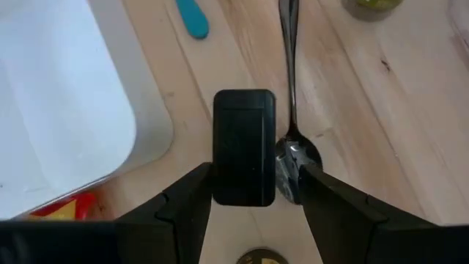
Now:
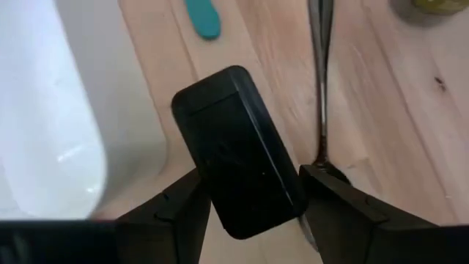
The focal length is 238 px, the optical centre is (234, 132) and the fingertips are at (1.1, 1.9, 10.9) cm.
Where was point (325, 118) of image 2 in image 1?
[294, 97]
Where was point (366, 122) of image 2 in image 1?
[328, 99]
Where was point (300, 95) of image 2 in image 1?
[275, 79]
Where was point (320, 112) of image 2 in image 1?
[291, 93]
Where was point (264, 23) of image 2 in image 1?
[244, 24]
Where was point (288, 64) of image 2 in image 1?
[264, 56]
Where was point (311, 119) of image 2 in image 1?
[283, 98]
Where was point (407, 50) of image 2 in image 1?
[358, 41]
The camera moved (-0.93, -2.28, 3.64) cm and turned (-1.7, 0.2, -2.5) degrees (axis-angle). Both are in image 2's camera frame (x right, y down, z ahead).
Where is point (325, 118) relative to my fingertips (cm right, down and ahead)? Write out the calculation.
In image 1: (294, 97)
Lens distortion: small
Corrected for the turn = (294, 97) rotated by (1.7, -0.2, 2.5) degrees = (295, 92)
Parallax in x = 295 - 325 = -30 px
Pixels from centre = 295 - 234 = 61 px
Depth = (focal length * move right - pixels from centre * move ahead) / parallax = (238 * (-0.93) - 61 * 3.64) / (-30) = (-221.34 - 222.04) / (-30) = -443.38 / (-30) = 14.8 cm
Right of the camera = (x - centre x) * depth / focal length = (325 - 234) * 14.8 / 238 = 5.7 cm
Down from the camera = (y - centre y) * depth / focal length = (118 - 132) * 14.8 / 238 = -0.9 cm
From the fingertips = (right, down, depth) - fingertips = (5.7, -0.9, 14.8) - (1.1, 1.9, 10.9) = (4.6, -2.8, 3.9) cm
Between the fingers? no
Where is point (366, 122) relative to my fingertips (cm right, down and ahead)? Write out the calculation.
In image 1: (328, 99)
Lens distortion: small
Corrected for the turn = (328, 99) rotated by (1.7, -0.2, 2.5) degrees = (329, 96)
Parallax in x = 329 - 366 = -37 px
Pixels from centre = 329 - 234 = 95 px
Depth = (focal length * move right - pixels from centre * move ahead) / parallax = (238 * (-0.93) - 95 * 3.64) / (-37) = (-221.34 - 345.8) / (-37) = -567.14 / (-37) = 15.3 cm
Right of the camera = (x - centre x) * depth / focal length = (366 - 234) * 15.3 / 238 = 8.5 cm
Down from the camera = (y - centre y) * depth / focal length = (122 - 132) * 15.3 / 238 = -0.6 cm
From the fingertips = (right, down, depth) - fingertips = (8.5, -0.6, 15.3) - (1.1, 1.9, 10.9) = (7.4, -2.5, 4.4) cm
Between the fingers? no
